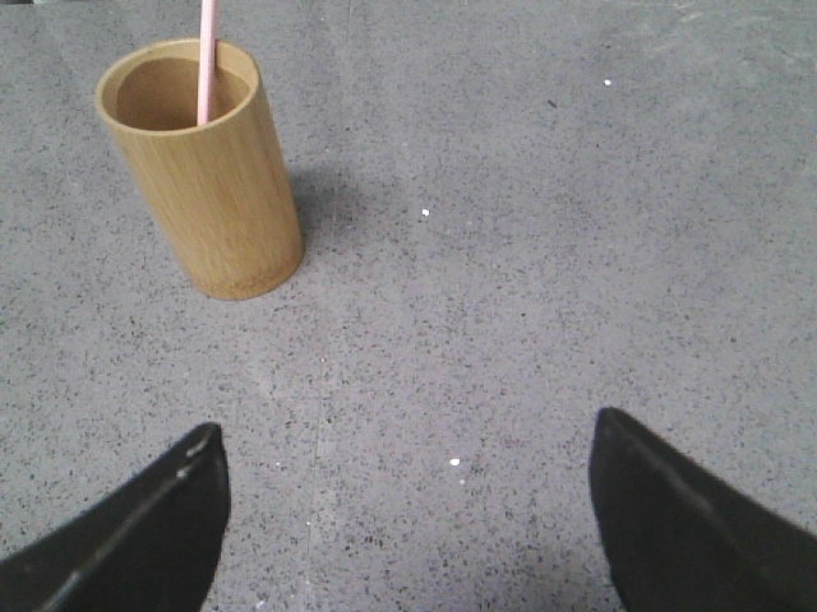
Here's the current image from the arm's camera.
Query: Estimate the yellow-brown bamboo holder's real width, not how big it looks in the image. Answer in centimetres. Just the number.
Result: 7.6
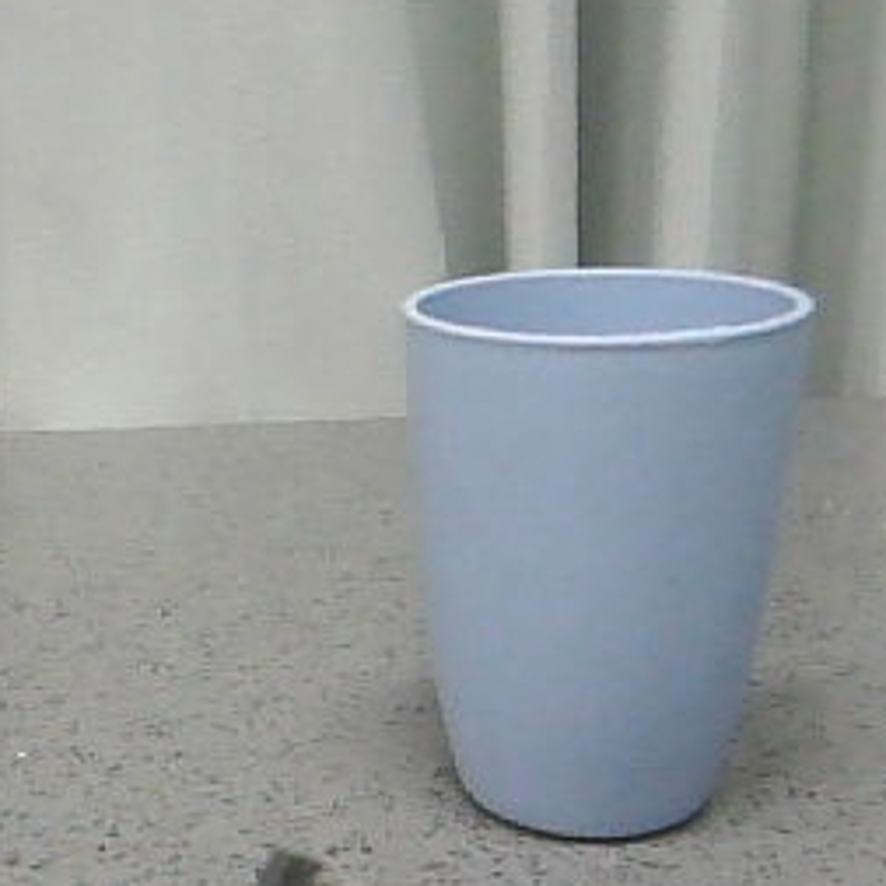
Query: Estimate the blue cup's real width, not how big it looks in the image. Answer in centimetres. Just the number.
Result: 6.6
